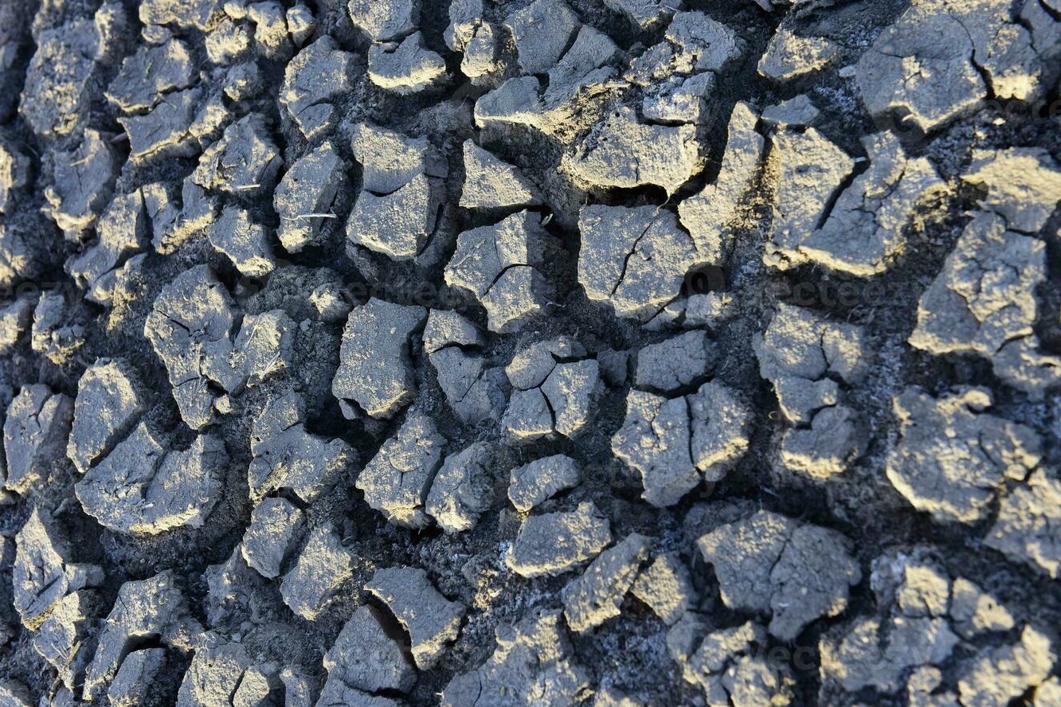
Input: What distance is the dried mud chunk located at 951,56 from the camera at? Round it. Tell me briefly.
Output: Roughly 54 cm from the viewpoint.
